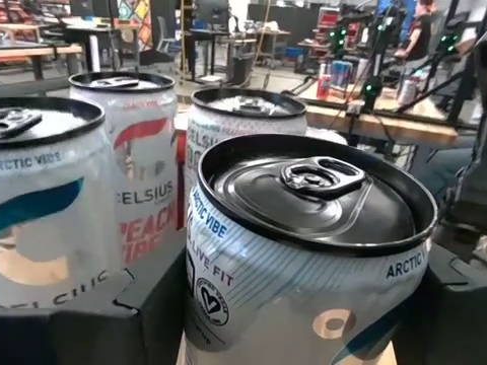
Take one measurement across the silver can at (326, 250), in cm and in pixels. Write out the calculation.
Actual size ~ 5.2 cm
Edges: (187, 248), (428, 252)
Size in pixels = sqrt((428 - 187)**2 + (252 - 248)**2) = 241 px
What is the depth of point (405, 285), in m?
0.066
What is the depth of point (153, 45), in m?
5.366
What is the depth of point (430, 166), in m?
1.665
